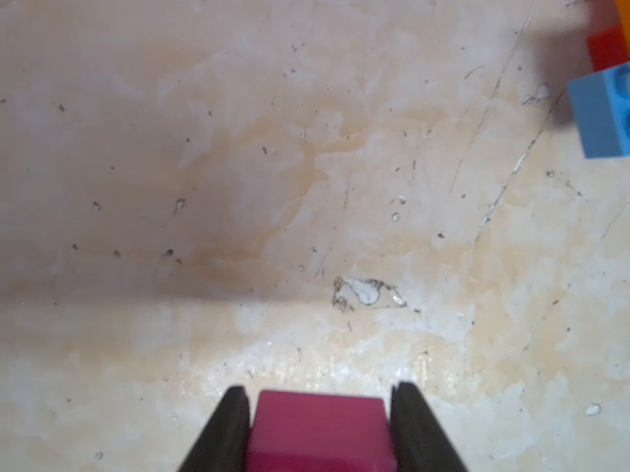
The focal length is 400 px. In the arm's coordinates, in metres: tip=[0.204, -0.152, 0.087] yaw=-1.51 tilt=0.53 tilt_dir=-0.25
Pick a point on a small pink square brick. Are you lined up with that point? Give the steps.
Small pink square brick: pixel (320, 453)
Where the gripper would land: (315, 407)
Offset right in the picture ≈ -0.002 m
Offset up in the picture ≈ -0.001 m
Picture right, in the arm's axes = (cos(yaw), sin(yaw)) = (cos(-1.51), sin(-1.51)) = (0.061, -0.998)
Picture up, in the arm's axes = (-sin(yaw), cos(yaw)) = (0.998, 0.061)
Move = offset right × picture right + offset up × picture up = -0.002 × (0.061, -0.998) + (-0.001) × (0.998, 0.061) = (-0.001, 0.002) m
Goal = tip + move = (0.204, -0.152) + (-0.001, 0.002) = (0.203, -0.150) m
Length of the move = √((-0.001)² + 0.002²) = 0.002 m
Lined up (within 0.02 m)? 0.002 < 0.02, so yes
